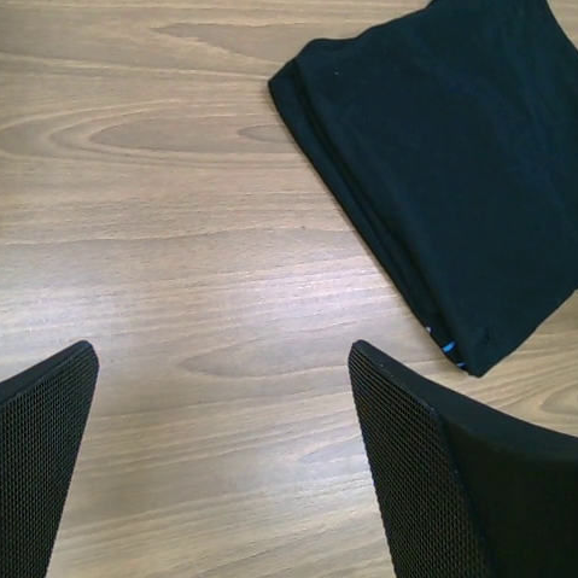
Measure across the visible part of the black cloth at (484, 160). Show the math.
Physical size ~ 24.7 cm
Opposite edges: (390, 23), (573, 289)
Apparent size = sqrt((573 - 390)**2 + (289 - 23)**2) = 323 px
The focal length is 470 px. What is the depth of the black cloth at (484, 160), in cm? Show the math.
Distance = focal length * physical size / apparent size = 470 * 24.7 / 323 = 35.9 cm
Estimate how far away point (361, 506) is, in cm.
29.9
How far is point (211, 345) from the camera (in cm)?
29.0
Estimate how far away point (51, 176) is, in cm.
28.1
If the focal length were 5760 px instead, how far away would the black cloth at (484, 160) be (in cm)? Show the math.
Distance = focal length * physical size / apparent size = 5760 * 24.7 / 323 = 440.5 cm
